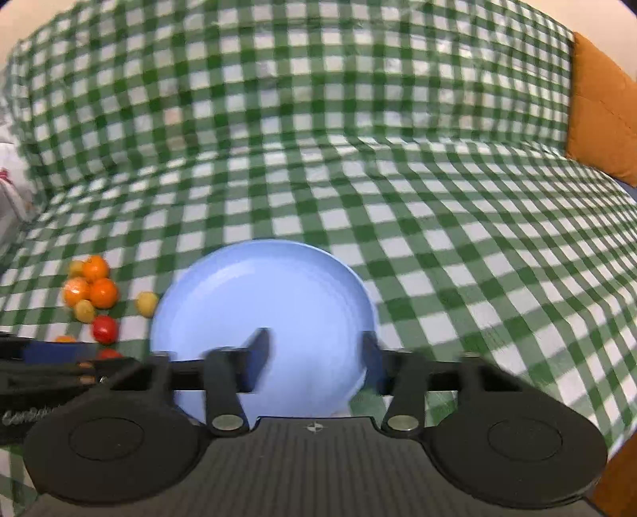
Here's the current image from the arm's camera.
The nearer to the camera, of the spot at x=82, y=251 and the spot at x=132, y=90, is the spot at x=82, y=251.
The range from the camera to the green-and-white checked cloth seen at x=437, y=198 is 0.407 meters.
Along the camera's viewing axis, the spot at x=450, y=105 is 0.522 meters out.
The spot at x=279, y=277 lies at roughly 0.303 meters from the camera.
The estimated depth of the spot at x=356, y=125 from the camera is 0.541 meters.
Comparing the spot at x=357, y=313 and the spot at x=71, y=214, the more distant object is the spot at x=71, y=214.
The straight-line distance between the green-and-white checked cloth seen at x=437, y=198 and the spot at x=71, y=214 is 0.623 meters.
